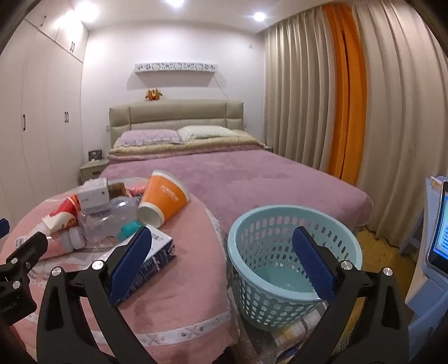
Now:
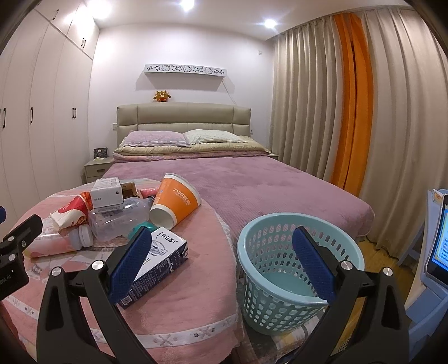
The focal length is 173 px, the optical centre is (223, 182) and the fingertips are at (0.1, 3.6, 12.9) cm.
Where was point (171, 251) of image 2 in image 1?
[156, 249]
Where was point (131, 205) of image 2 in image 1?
[119, 204]
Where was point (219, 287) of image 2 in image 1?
[207, 285]
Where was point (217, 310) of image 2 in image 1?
[205, 308]
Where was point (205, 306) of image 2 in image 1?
[193, 304]
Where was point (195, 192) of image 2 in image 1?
[183, 188]
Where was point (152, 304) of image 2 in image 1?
[140, 303]
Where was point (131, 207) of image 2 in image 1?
[119, 206]
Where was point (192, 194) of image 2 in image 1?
[181, 190]
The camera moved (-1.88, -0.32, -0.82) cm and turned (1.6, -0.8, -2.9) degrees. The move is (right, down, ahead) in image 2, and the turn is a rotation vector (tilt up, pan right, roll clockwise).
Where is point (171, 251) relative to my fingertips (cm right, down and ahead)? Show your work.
In image 1: (156, 249)
Lens distortion: too large to triangulate
Estimated depth: about 20.4 cm
Right of the camera: about -6.8 cm
Down from the camera: about 8.9 cm
Offset = (right, down, depth) - fingertips = (-6.8, 8.9, 20.4) - (0.1, 3.6, 12.9) = (-6.9, 5.3, 7.5) cm
Would the fingertips close on that exact spot? no
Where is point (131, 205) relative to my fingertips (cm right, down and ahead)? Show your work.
In image 1: (119, 204)
Lens distortion: too large to triangulate
Estimated depth: about 26.7 cm
Right of the camera: about -15.9 cm
Down from the camera: about 4.0 cm
Offset = (right, down, depth) - fingertips = (-15.9, 4.0, 26.7) - (0.1, 3.6, 12.9) = (-16.0, 0.4, 13.8) cm
Would the fingertips close on that exact spot? no
